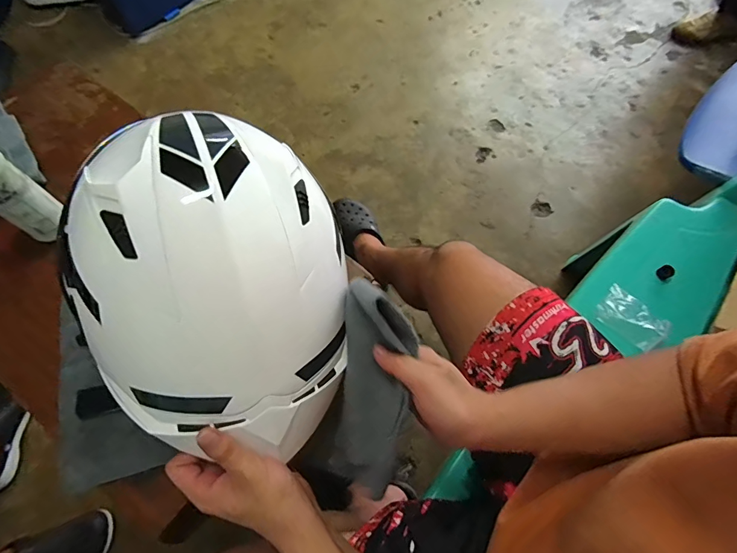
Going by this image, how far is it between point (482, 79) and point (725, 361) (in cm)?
131.4

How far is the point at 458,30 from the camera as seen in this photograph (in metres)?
1.491

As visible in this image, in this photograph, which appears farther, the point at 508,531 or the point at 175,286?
the point at 508,531

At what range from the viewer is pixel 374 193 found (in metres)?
1.223

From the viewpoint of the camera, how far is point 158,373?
33.1 cm

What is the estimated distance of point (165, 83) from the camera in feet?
4.429

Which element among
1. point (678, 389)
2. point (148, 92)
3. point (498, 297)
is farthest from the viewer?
point (148, 92)

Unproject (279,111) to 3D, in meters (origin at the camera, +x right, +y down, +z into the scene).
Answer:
(-0.289, -0.534, 1.348)

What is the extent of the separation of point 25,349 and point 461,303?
590 mm

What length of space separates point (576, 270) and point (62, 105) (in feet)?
3.915

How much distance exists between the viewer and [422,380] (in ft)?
1.194

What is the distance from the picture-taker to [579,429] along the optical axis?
362 mm

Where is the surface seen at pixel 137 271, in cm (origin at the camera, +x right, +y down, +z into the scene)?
(-17.1, -0.4, 30.7)

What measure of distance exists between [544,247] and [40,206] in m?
1.104

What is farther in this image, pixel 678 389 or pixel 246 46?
pixel 246 46

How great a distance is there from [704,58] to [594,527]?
1811 millimetres

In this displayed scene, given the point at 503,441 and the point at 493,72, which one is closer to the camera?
the point at 503,441

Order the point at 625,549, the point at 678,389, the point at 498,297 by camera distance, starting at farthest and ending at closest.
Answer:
1. the point at 498,297
2. the point at 678,389
3. the point at 625,549

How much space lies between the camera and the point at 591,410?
359mm

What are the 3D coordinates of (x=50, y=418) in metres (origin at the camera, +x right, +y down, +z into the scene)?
(-0.379, 0.169, 0.495)

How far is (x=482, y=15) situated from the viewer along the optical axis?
4.998 ft

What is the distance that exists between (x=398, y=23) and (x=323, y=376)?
4.984ft

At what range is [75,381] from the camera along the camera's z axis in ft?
1.655
